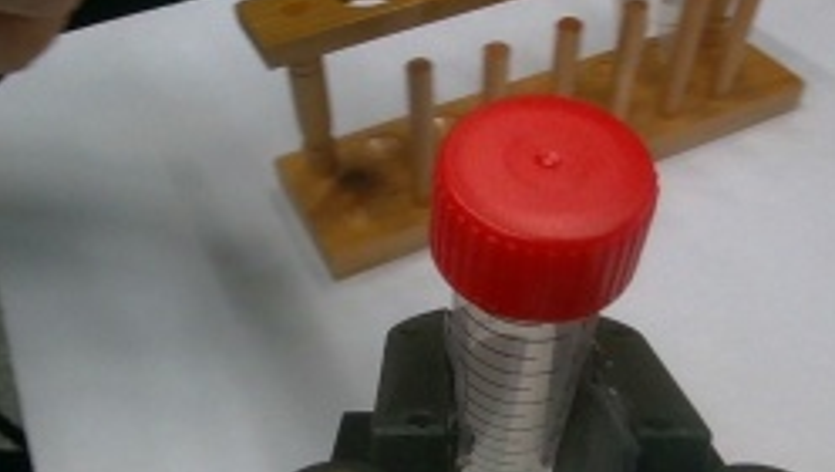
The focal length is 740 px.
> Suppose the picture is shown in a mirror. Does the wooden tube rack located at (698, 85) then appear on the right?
No
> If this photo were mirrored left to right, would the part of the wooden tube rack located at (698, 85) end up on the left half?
Yes
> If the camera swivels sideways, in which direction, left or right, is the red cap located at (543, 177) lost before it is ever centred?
Left
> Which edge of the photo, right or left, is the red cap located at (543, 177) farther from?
Left
